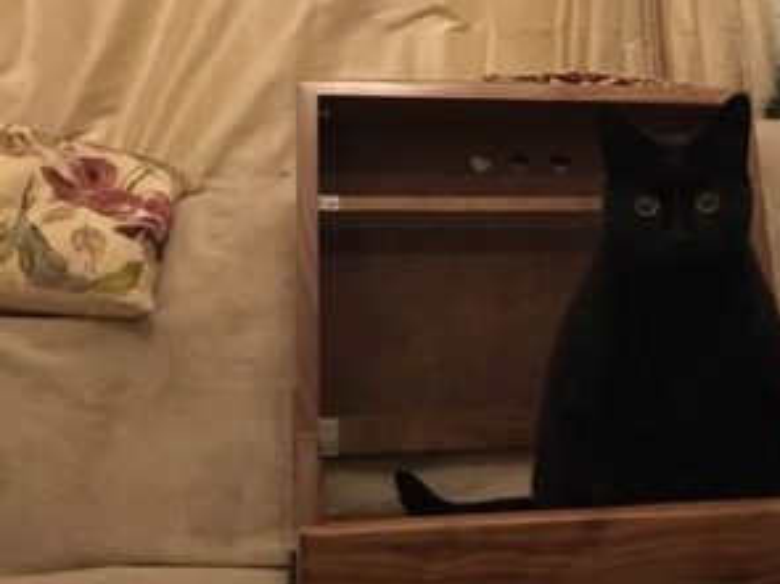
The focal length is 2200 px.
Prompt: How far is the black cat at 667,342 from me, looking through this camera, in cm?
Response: 161.2

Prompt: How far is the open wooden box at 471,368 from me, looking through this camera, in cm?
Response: 192.9

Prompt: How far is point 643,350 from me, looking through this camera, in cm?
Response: 161.1

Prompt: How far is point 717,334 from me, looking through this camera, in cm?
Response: 161.3

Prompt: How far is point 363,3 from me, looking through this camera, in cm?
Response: 208.2

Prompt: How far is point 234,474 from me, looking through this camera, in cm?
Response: 181.4

